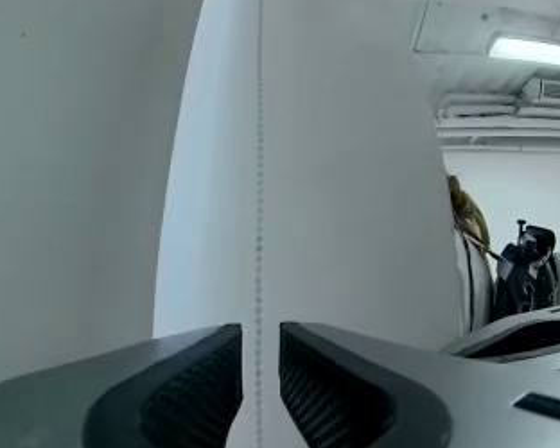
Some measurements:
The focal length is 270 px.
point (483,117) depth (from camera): 210.5 centimeters
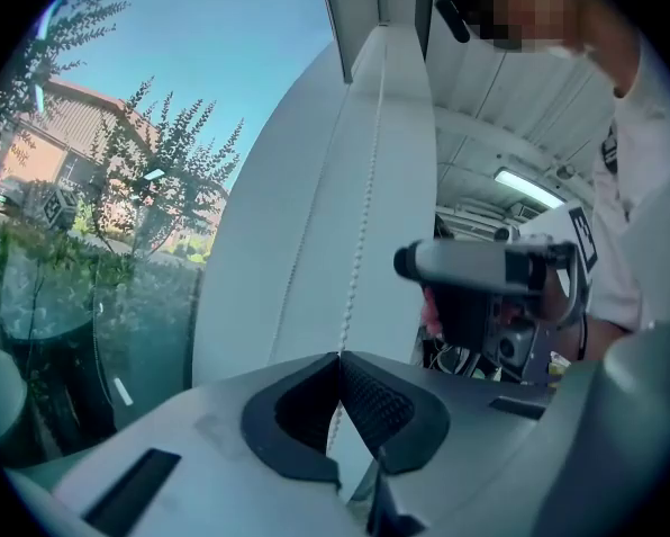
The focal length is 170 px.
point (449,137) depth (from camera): 132.9 centimeters
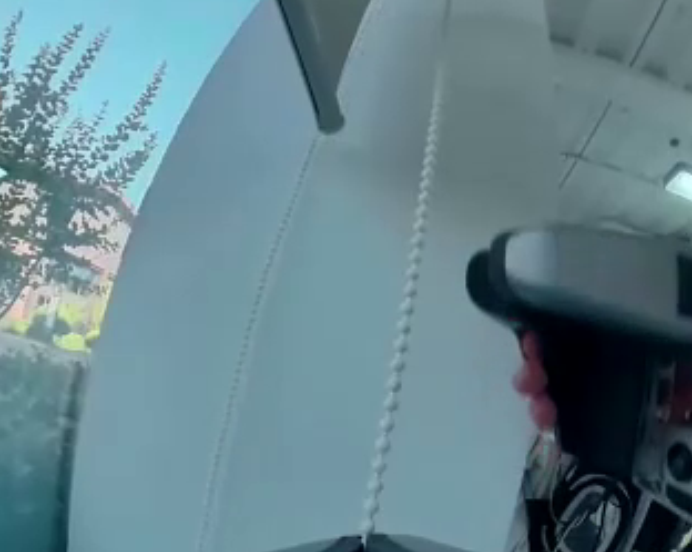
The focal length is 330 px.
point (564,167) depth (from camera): 204.1 centimeters
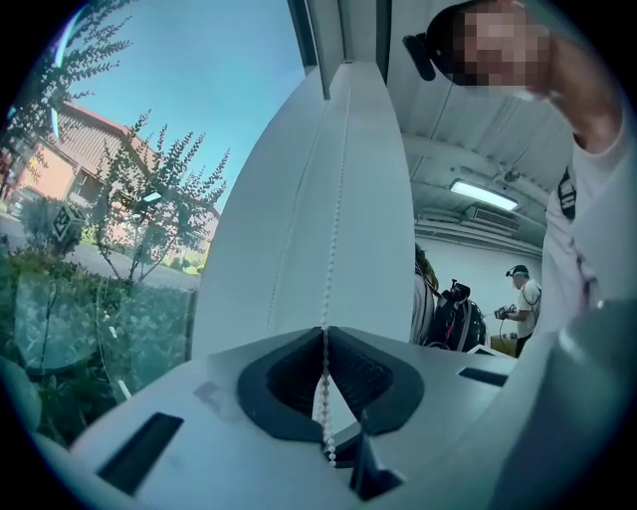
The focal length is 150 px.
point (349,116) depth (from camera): 31.5 centimeters
